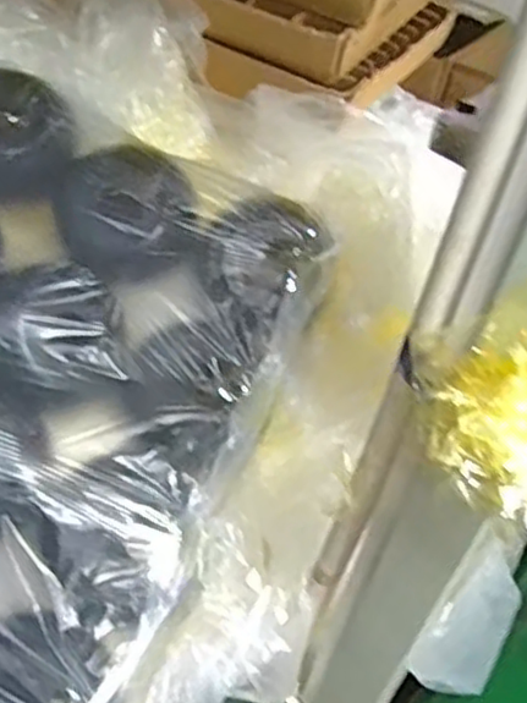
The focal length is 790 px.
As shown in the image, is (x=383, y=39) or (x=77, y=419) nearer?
(x=77, y=419)

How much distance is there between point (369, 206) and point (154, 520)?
0.354 meters

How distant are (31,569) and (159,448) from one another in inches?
5.05

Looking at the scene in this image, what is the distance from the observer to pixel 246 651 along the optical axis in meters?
0.563

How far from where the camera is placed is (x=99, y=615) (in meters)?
0.561

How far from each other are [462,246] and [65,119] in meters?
0.488

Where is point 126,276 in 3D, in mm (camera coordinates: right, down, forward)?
(-121, -66, 686)

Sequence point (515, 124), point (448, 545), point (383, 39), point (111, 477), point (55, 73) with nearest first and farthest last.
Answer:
point (515, 124), point (448, 545), point (111, 477), point (55, 73), point (383, 39)

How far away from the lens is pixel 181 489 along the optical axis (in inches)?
23.61

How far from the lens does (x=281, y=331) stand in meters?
0.672

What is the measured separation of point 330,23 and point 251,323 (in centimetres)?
33.0

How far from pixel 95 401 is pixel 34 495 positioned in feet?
0.293

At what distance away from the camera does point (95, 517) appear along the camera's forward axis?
57.6 cm

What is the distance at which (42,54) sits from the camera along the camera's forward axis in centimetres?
74.9

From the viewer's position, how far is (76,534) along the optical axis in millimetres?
571

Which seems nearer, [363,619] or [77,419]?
[363,619]

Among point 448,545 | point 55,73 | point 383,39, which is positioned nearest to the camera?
point 448,545

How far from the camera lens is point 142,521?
1.919 feet

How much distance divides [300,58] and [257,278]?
0.269 metres

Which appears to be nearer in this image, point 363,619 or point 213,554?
point 363,619

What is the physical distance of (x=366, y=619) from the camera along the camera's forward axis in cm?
50.2

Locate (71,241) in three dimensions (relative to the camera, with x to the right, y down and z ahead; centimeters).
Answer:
(-16.7, -9.6, 67.7)

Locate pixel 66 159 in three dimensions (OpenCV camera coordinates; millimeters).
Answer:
(-179, -174, 704)
